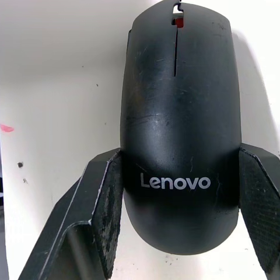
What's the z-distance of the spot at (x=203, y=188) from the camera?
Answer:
The spot at (x=203, y=188) lies at roughly 3.2 inches from the camera.
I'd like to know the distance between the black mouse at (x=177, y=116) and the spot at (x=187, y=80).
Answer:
Taking depth into account, the black mouse at (x=177, y=116) and the spot at (x=187, y=80) are 0.6 inches apart.
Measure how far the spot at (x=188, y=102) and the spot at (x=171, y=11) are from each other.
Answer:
The real-world distance between the spot at (x=188, y=102) and the spot at (x=171, y=11) is approximately 1.7 inches.
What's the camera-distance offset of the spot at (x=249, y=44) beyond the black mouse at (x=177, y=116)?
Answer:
The difference in camera distance, the spot at (x=249, y=44) minus the black mouse at (x=177, y=116), is 1.9 inches.
